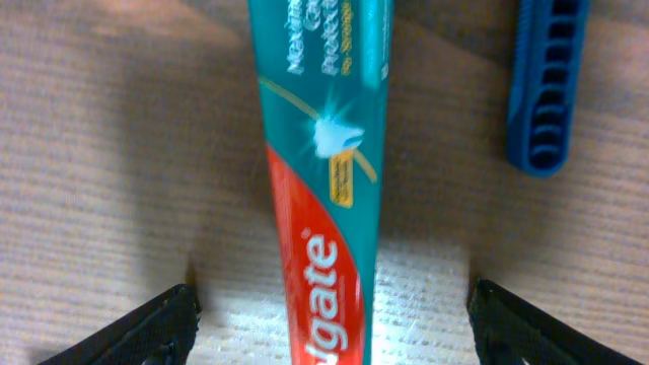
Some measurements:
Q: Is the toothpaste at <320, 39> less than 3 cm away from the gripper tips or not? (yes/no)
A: no
